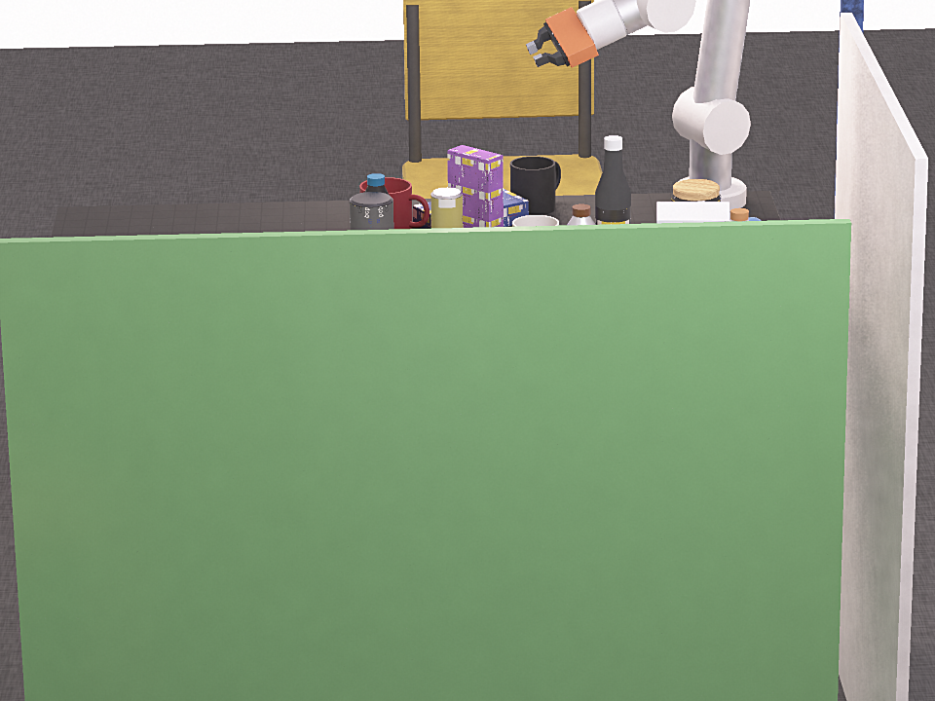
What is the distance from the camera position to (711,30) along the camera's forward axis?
599.3cm

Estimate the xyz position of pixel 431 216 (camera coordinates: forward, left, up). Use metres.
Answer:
(5.786, 0.060, 0.224)

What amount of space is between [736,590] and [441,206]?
83.6cm

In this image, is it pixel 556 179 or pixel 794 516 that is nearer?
pixel 794 516

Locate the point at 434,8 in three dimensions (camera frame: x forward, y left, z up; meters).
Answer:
(7.591, 0.072, 0.753)

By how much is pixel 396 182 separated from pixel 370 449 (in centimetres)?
79.7

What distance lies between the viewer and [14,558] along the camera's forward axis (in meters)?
6.846

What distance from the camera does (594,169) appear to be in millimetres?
7638

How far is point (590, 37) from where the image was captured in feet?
19.114

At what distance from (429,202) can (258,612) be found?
926mm

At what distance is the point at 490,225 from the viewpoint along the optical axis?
230.35 inches

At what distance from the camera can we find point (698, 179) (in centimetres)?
593.3

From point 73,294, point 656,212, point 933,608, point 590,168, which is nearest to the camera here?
point 73,294

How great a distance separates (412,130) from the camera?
767.6cm

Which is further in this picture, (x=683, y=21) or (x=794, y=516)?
(x=683, y=21)

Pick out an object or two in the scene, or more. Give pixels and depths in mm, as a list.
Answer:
- mug (536, 182): 6052 mm

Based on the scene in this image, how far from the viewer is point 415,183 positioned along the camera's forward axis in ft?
24.814

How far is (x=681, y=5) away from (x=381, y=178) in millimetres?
586
